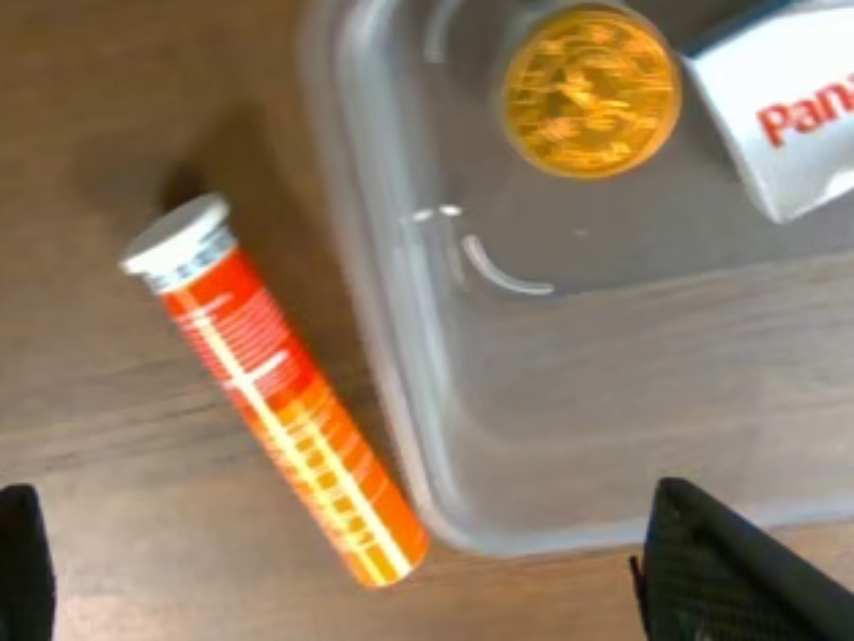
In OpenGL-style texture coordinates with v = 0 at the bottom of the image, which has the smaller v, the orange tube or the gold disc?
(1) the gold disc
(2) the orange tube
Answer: (2) the orange tube
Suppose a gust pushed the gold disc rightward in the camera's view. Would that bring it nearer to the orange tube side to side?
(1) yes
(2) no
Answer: (2) no
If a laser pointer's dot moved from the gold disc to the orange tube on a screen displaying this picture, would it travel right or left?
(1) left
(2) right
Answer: (1) left
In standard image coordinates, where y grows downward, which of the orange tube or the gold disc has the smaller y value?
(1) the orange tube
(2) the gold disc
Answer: (2) the gold disc
